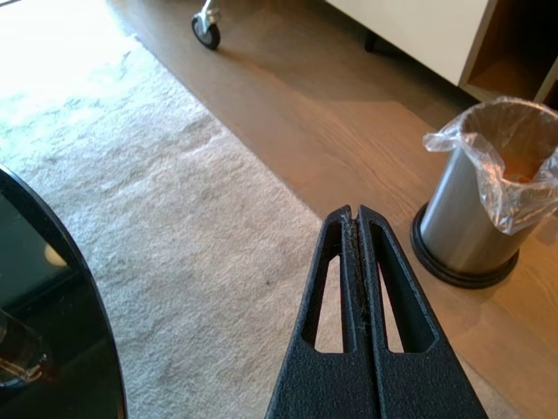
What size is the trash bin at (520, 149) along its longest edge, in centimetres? about 36.7 cm
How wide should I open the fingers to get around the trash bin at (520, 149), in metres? about 0.213 m
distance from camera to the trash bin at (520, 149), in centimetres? about 78.4 cm
